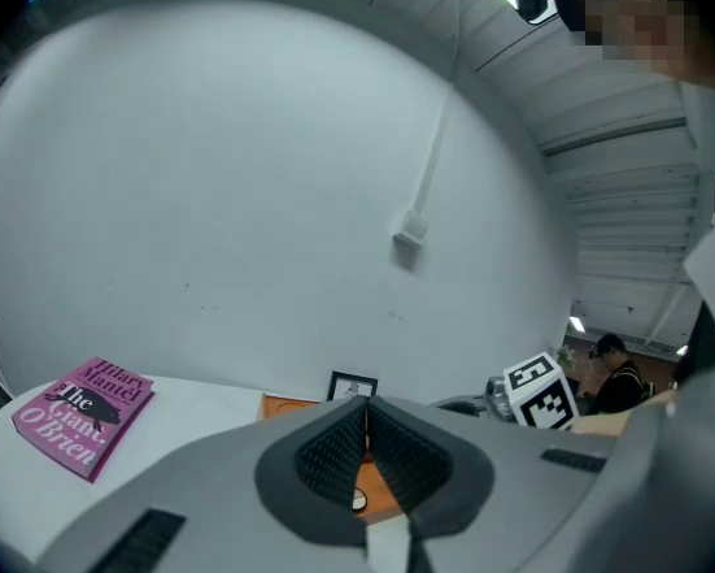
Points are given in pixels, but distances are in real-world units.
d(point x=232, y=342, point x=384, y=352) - 17.4 inches
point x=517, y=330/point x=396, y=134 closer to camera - point x=396, y=134
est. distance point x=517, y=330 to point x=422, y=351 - 27.0 inches
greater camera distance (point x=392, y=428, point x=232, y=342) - point x=232, y=342
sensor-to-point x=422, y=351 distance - 25.5 inches
